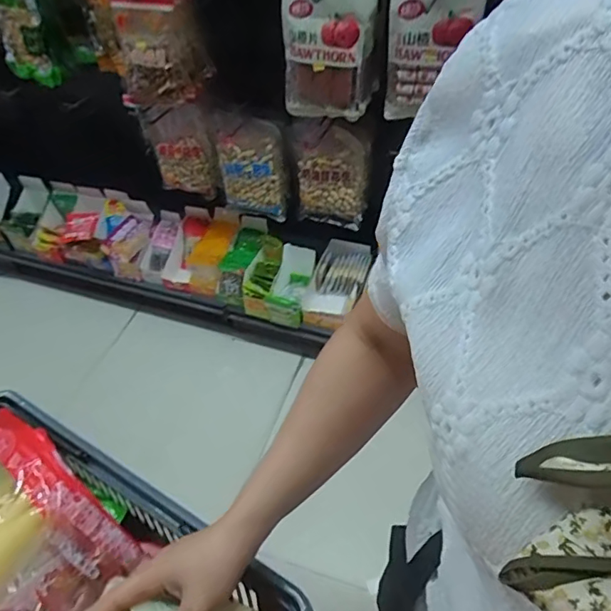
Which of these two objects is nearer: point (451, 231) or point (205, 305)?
point (451, 231)

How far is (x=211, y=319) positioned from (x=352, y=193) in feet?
1.87

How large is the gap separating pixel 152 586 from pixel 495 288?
35.8cm

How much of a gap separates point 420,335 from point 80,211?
5.280ft

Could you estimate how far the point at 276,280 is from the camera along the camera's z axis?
1.39 m

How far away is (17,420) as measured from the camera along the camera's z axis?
1.893 ft

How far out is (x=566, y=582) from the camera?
0.14 meters

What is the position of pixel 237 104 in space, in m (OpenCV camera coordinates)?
(-0.174, -0.513, 1.255)

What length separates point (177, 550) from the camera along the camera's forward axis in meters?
0.40

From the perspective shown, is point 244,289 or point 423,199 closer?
point 423,199

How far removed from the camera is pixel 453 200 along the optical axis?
222 mm

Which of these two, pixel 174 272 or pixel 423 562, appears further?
pixel 174 272

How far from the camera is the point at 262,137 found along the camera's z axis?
115.3 centimetres

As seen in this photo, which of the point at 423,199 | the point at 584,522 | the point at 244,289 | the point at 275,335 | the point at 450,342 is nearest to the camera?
the point at 584,522

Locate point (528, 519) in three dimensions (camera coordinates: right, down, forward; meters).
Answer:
(0.075, 0.072, 0.167)

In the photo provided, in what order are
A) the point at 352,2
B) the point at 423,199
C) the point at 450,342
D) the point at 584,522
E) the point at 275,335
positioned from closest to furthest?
1. the point at 584,522
2. the point at 450,342
3. the point at 423,199
4. the point at 352,2
5. the point at 275,335

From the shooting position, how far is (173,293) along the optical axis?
4.807ft

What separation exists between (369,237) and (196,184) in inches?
20.42

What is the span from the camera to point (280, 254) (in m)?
1.38

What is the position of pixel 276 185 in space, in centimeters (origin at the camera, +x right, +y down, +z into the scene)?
(-7.2, -29.9, 122.8)

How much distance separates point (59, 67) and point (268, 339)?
0.88m

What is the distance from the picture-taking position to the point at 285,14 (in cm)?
89.8

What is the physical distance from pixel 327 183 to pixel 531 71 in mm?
1019
